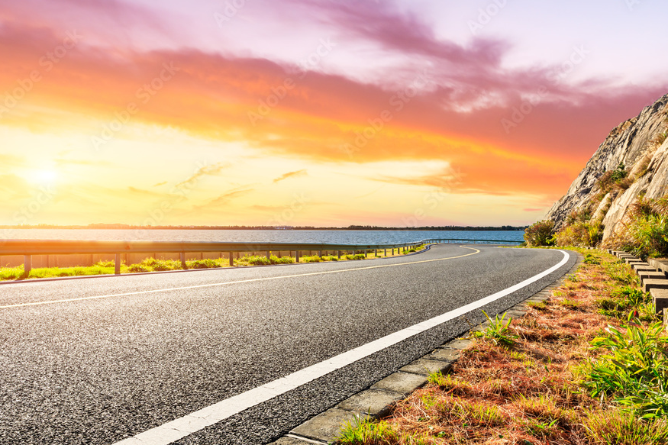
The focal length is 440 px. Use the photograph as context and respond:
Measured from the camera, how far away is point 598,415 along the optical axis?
7.75ft

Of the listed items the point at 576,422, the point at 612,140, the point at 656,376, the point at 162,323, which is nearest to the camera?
the point at 576,422

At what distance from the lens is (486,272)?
11.2m

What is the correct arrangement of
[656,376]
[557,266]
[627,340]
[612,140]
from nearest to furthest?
[656,376], [627,340], [557,266], [612,140]

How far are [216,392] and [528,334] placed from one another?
3.14m

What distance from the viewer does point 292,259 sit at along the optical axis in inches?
779

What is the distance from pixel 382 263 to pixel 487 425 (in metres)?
11.9

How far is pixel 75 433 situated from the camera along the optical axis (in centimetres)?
230

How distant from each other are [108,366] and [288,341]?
1561 mm

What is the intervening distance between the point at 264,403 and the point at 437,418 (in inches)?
41.9

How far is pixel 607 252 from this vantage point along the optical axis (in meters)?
18.5

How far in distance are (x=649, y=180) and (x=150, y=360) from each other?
65.9 ft

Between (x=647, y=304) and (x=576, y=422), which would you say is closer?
(x=576, y=422)

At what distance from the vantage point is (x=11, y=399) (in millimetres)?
2738

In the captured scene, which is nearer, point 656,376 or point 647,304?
point 656,376

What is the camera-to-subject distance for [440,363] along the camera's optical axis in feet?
11.6

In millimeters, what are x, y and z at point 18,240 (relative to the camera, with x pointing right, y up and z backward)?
(-7421, -441, -10337)

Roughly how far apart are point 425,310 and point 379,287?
2228 mm

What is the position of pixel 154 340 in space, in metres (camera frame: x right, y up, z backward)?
(-1.73, -1.14, -4.20)

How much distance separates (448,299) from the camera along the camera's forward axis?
22.4 feet

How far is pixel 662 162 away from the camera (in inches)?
639

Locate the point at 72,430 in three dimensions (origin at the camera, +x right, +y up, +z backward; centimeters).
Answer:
(-140, -112, -233)
